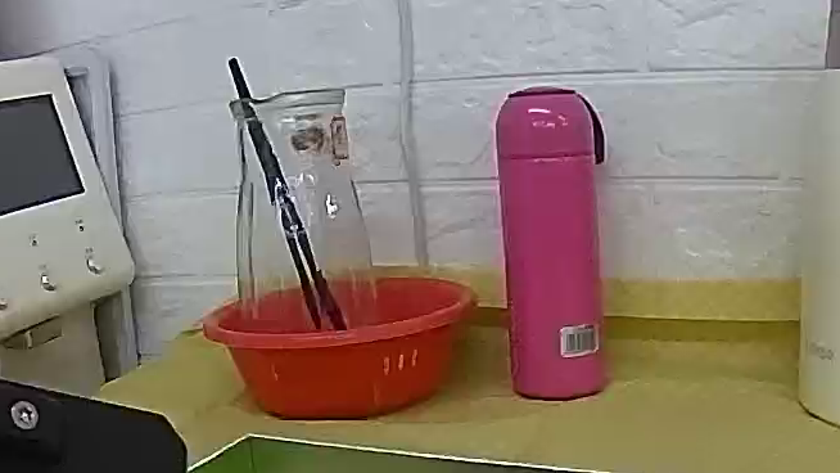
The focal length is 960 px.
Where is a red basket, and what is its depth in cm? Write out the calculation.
Position in the image: (367, 369)
Edges: (237, 370), (456, 332)
Apparent size = √((456 − 237)² + (370 − 332)²) = 222 px
Physical size ≈ 14.5 cm
Distance from the camera = focal length × physical size ÷ apparent size = 960 × 14.5 ÷ 222 = 62.7 cm
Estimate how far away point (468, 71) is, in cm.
68.3
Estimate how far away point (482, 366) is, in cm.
70.2
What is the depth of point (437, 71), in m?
0.693
